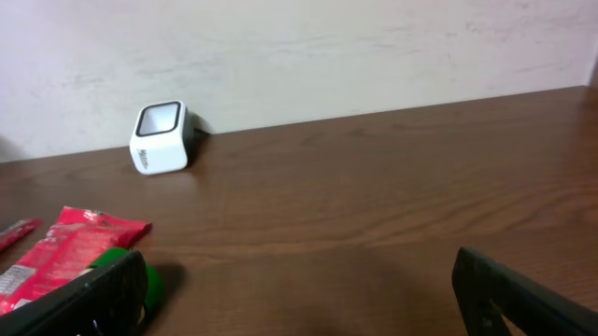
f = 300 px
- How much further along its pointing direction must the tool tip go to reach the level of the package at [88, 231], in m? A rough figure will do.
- Roughly 0.21 metres.
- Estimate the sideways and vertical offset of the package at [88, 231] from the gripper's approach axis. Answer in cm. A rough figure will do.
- Move 24 centimetres left and 14 centimetres down.
